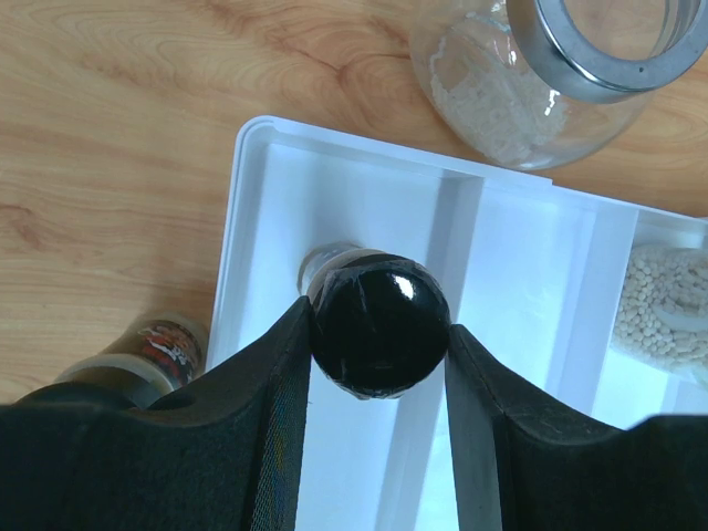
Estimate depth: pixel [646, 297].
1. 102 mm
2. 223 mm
2
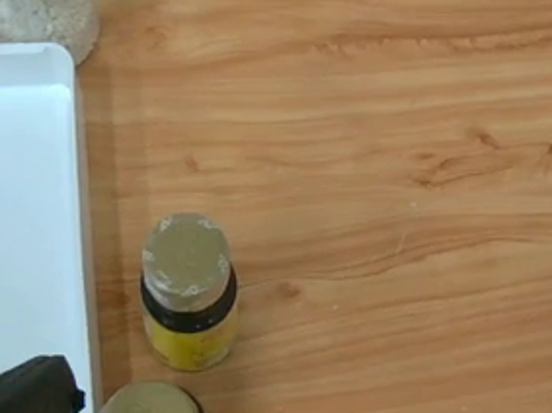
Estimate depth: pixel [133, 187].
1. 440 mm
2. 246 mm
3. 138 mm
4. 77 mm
1
